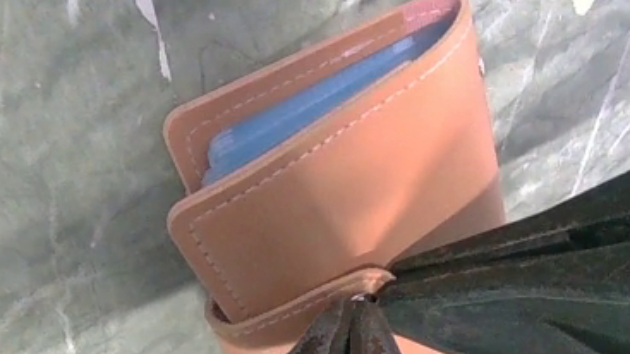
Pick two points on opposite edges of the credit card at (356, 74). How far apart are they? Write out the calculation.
Real size ≈ 6.0 cm
Edges: (208, 163), (450, 18)
Size in the image = √((450 - 208)² + (163 - 18)²) = 282 px
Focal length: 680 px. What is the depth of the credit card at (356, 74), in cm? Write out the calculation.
Depth = focal length · real size / size in the image = 680 · 6.0 / 282 = 14.5 cm
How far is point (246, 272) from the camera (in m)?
0.136
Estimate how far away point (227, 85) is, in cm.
13.4
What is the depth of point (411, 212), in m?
0.151
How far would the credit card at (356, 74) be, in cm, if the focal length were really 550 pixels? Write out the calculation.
Depth = focal length · real size / size in the image = 550 · 6.0 / 282 = 11.7 cm
